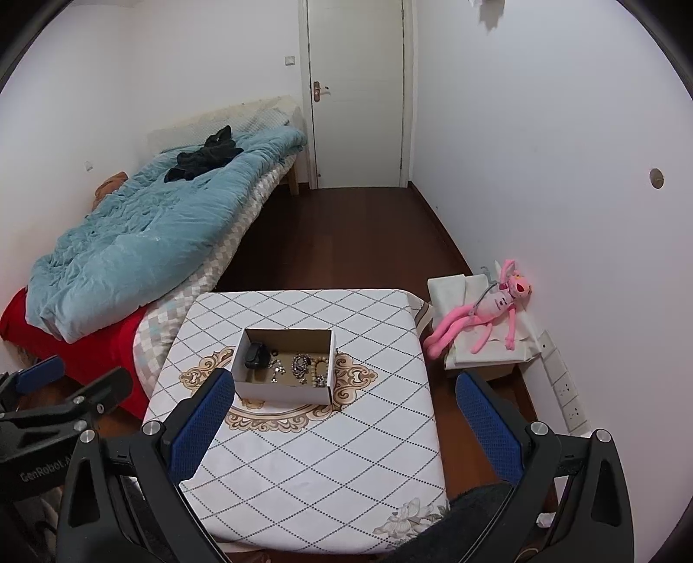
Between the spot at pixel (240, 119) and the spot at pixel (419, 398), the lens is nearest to the spot at pixel (419, 398).
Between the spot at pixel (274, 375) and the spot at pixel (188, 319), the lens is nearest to the spot at pixel (274, 375).
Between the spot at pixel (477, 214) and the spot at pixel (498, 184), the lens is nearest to the spot at pixel (498, 184).
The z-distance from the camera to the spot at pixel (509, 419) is 0.069 m.
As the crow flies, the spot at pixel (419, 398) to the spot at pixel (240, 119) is 2.329 m.
